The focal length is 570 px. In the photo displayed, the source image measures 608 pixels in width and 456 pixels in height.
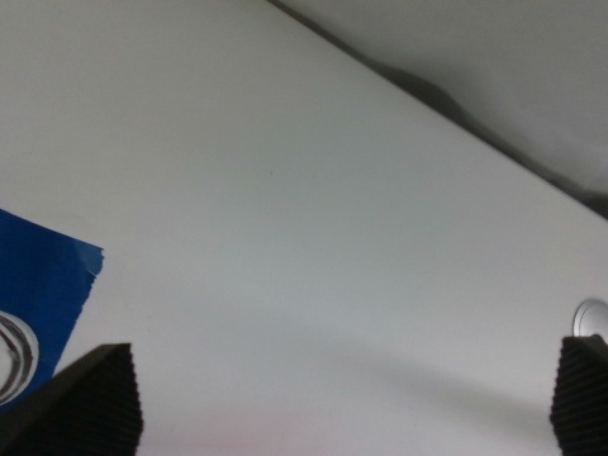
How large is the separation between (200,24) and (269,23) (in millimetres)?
46

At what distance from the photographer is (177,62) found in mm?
347

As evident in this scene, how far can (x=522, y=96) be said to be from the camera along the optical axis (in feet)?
1.304

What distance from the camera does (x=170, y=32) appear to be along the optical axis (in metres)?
0.347

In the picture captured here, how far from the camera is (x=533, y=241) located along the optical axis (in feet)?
1.462

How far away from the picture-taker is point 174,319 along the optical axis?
0.328 meters

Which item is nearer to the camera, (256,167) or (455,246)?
(256,167)

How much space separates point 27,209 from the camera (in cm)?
30.7

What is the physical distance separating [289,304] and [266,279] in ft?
0.071

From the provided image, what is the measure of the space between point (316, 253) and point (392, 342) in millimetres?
81

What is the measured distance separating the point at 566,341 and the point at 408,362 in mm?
280

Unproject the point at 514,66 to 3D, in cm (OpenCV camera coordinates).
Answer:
(13.6, -10.4, 36.5)

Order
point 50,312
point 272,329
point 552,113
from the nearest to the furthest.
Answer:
point 50,312 < point 272,329 < point 552,113

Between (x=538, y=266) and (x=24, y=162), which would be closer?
(x=24, y=162)

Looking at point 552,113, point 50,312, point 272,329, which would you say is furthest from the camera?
point 552,113

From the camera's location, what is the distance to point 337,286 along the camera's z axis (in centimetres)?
37.2

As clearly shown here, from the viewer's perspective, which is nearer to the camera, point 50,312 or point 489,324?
point 50,312

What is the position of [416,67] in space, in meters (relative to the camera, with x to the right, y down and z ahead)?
(0.078, -0.112, 0.398)

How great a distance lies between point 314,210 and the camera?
0.371 m

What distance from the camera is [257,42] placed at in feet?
1.209

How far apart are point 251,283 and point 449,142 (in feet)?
0.606

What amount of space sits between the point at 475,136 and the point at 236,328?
25.8 cm

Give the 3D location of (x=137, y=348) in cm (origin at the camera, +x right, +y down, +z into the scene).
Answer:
(-9.1, 6.6, 31.9)
